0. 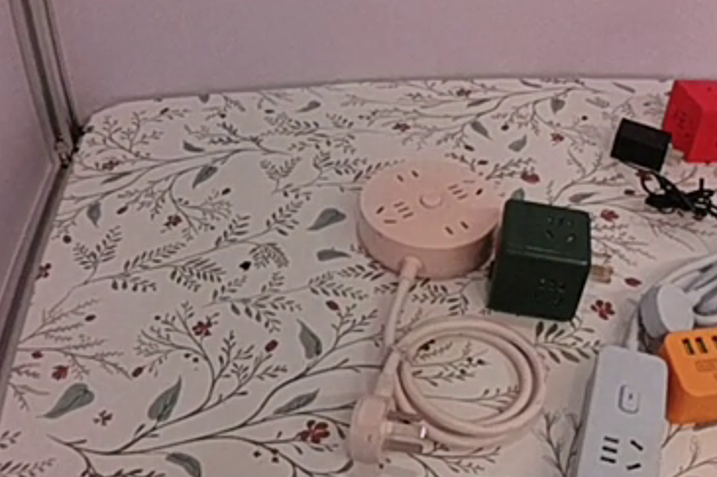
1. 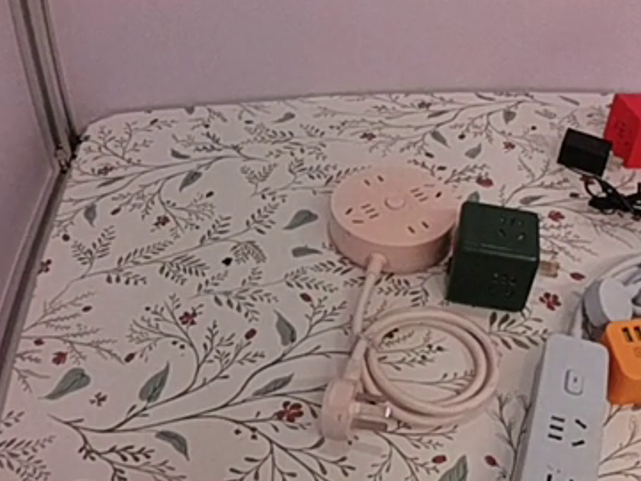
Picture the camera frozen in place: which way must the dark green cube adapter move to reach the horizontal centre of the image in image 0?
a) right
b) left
b) left
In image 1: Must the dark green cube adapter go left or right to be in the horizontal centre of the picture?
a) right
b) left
b) left
